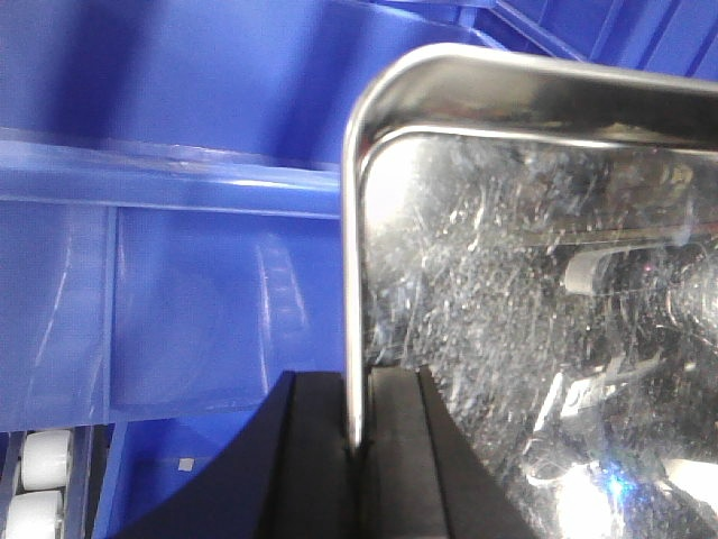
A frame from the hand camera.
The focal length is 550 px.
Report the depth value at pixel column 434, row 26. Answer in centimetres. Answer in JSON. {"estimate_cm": 57.0}
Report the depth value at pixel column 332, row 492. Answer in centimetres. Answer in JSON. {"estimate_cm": 7.8}
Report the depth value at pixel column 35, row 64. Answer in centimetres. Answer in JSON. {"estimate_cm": 46.2}
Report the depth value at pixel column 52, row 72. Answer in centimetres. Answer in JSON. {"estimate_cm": 46.8}
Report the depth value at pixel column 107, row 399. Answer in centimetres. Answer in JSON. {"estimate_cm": 29.5}
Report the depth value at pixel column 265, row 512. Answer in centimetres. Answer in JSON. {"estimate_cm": 6.8}
